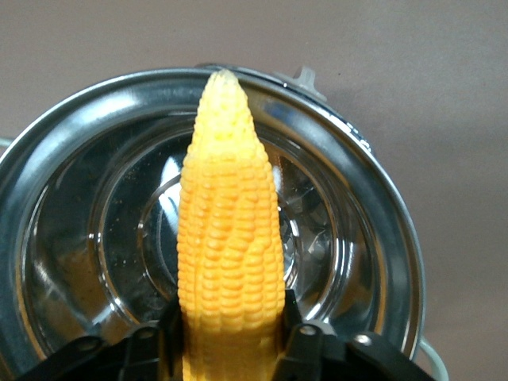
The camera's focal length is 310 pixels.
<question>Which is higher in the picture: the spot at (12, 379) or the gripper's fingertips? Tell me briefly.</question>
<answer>The gripper's fingertips are higher in the picture.</answer>
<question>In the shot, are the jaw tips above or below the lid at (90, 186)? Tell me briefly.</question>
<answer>In the shot, the jaw tips are below the lid at (90, 186).</answer>
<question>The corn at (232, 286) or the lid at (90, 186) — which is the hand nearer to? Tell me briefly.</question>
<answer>The corn is nearest.</answer>
